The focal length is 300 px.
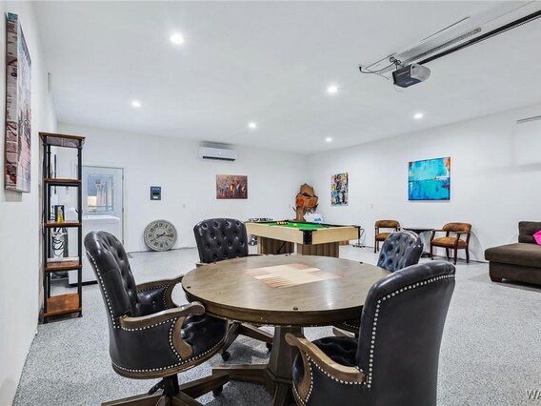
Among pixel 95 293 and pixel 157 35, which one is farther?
pixel 95 293

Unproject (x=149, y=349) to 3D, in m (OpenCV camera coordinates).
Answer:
(-0.59, 0.72, 1.50)

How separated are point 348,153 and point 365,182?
1.10 meters

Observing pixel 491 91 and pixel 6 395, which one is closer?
pixel 6 395

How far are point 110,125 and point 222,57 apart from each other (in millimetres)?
4353

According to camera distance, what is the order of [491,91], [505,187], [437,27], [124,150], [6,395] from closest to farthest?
[6,395]
[437,27]
[491,91]
[505,187]
[124,150]

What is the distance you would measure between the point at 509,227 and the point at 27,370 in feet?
23.3

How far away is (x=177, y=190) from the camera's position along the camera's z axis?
800 centimetres

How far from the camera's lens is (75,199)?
262 inches

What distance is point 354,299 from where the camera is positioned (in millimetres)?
1484

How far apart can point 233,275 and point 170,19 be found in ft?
8.04

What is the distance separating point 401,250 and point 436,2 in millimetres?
2144

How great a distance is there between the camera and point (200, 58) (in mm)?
3576

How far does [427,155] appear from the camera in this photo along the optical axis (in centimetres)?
690

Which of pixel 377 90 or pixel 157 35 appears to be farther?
pixel 377 90

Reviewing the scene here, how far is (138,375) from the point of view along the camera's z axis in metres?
1.51

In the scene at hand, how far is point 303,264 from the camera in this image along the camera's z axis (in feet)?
7.81

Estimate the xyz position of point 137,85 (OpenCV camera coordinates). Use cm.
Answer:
(-191, -169, 439)

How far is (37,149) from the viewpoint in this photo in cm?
291

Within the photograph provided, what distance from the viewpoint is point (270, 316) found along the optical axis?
1351 mm

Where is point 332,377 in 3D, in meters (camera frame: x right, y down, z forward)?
(0.23, 0.66, 1.13)

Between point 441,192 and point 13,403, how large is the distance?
23.8 ft

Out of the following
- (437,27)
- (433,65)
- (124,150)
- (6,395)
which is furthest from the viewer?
(124,150)
